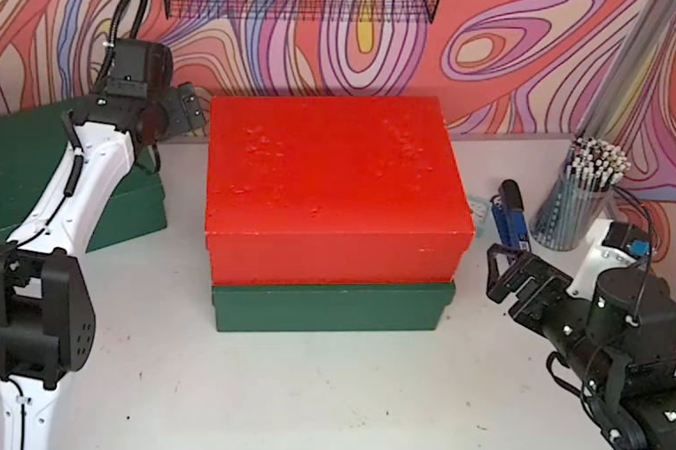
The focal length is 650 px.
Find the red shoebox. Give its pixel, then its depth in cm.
(295, 195), 83.0 cm
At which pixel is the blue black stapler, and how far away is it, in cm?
(508, 210), 107.6 cm
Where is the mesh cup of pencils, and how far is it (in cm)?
(571, 211), 100.4 cm
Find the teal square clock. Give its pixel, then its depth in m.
(482, 219), 1.079 m
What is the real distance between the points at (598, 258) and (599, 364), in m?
0.12
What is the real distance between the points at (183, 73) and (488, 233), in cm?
59.6
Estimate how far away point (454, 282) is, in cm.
88.9
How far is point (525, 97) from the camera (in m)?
1.21
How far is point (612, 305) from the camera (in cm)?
56.0
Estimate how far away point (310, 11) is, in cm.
107.6
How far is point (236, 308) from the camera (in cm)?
92.3
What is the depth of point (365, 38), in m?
1.11
